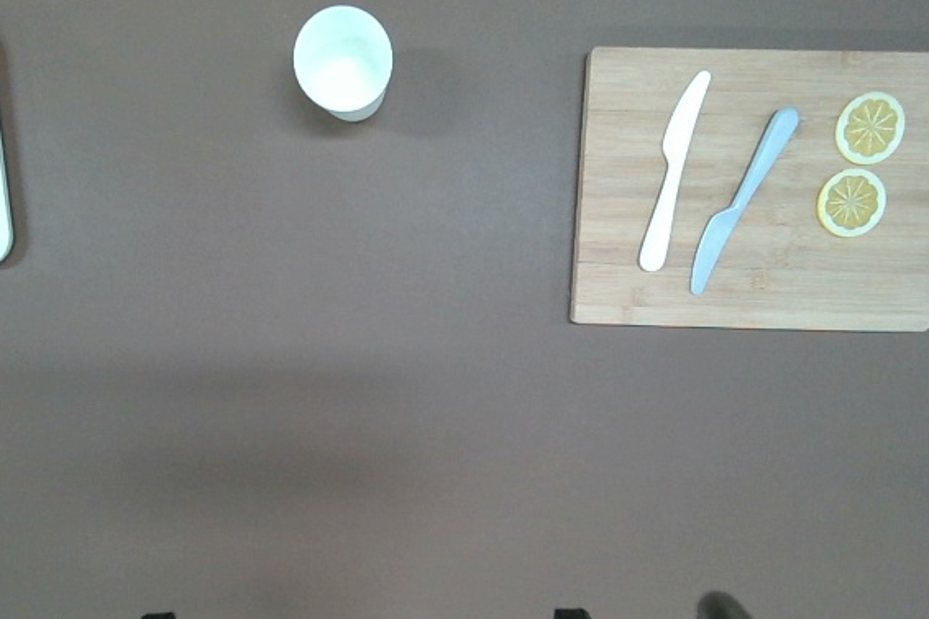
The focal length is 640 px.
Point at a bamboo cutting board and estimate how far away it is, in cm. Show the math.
Location: (785, 275)
Opposite edges: (749, 328), (755, 52)
Apparent size = √((755 - 749)² + (328 - 52)²) = 276 px
True size ≈ 24.1 cm
Depth = focal length · true size / apparent size = 640 · 24.1 / 276 = 55.9 cm
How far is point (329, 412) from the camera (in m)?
0.621
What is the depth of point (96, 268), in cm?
60.0
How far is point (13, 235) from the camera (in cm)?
59.5
